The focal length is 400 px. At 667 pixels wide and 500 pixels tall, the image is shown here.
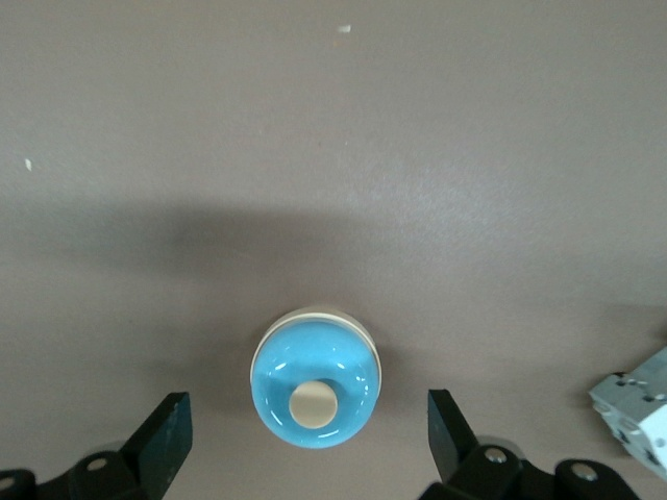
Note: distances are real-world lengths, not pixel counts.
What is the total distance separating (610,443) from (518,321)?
8.2 centimetres

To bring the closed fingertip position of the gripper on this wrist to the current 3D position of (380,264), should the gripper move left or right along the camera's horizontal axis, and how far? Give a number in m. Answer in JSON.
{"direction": "right", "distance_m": 0.033}

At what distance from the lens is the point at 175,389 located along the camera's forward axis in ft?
0.666

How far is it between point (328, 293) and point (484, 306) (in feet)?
0.257

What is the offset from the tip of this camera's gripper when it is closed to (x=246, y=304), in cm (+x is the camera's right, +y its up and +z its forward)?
(-3.4, 3.3, 3.7)

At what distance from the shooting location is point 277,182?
0.644 ft

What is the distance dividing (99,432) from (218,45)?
20.2 centimetres

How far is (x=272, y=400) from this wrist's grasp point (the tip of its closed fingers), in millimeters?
19

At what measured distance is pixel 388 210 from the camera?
0.198m

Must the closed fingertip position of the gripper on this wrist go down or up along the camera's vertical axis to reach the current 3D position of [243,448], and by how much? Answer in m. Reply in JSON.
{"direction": "down", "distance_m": 0.042}

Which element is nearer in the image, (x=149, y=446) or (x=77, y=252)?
(x=149, y=446)

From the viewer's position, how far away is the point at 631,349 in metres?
0.204

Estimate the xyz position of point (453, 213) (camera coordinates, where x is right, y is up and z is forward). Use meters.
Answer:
(0.058, 0.019, 0.199)

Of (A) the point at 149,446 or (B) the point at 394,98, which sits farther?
(B) the point at 394,98

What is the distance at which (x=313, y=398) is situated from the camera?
16.6 cm

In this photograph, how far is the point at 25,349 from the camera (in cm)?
20.0

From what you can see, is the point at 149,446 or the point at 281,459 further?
the point at 281,459

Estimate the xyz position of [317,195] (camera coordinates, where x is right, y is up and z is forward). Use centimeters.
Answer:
(-0.9, 2.7, 19.7)

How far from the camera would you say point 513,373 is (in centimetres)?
20.5

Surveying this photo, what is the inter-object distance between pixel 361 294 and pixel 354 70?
0.357 ft

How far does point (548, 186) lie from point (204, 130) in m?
0.171

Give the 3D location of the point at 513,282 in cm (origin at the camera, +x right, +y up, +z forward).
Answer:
(8.9, -1.6, 20.1)

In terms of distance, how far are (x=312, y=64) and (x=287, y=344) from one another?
5.19 inches

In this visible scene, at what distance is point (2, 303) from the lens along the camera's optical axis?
198 mm

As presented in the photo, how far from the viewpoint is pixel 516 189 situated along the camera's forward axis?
7.80 inches
